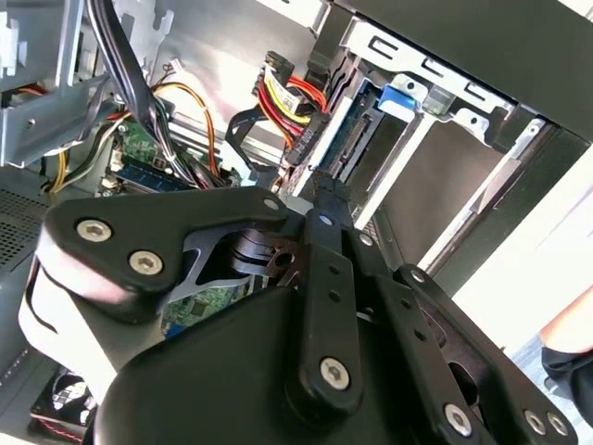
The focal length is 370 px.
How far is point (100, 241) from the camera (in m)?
0.07
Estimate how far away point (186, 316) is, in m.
0.43
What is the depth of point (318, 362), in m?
0.06
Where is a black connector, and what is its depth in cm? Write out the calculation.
Location: (308, 139)
Edges: (290, 164), (324, 113)
Span in the image = sqrt((324 - 290)^2 + (164 - 113)^2) = 61 px
Real span ≈ 2.5 cm
Distance = focal length * real span / span in the image = 370 * 2.5 / 61 = 15.2 cm
